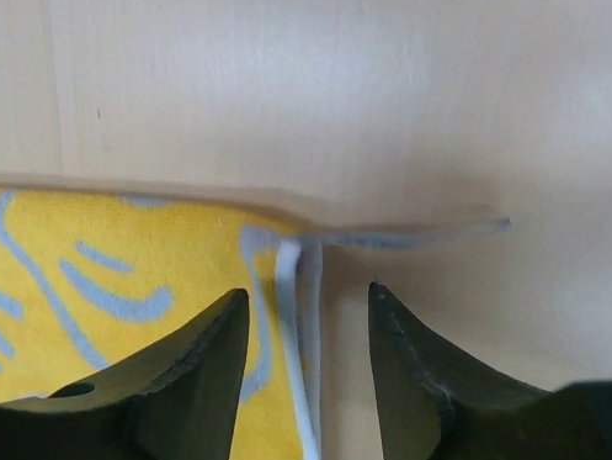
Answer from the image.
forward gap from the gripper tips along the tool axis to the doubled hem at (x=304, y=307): 0.5cm
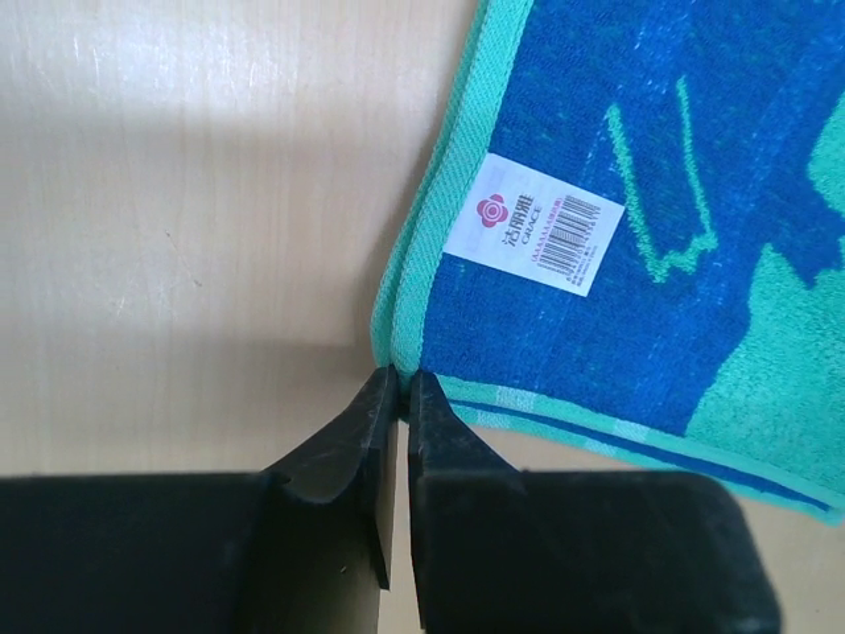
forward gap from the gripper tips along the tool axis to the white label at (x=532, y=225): 3.8cm
